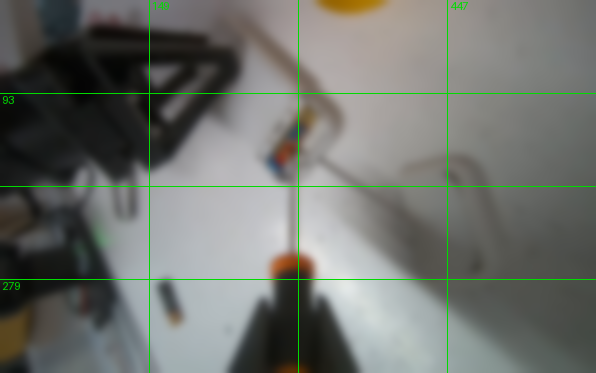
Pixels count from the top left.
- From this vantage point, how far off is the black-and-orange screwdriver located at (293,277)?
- 9 centimeters
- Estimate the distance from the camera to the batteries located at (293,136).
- 14 centimeters
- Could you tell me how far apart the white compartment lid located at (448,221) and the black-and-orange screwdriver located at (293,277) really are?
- 7 centimeters
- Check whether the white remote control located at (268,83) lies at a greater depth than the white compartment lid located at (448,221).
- Yes
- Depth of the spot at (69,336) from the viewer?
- 42 centimeters
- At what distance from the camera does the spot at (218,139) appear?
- 20 centimeters
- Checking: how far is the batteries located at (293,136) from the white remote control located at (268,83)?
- 4 centimeters
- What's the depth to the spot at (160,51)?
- 12 centimeters
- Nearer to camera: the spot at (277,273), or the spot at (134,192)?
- The spot at (277,273)
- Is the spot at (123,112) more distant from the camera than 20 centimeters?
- No
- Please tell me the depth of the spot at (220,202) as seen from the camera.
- 20 centimeters
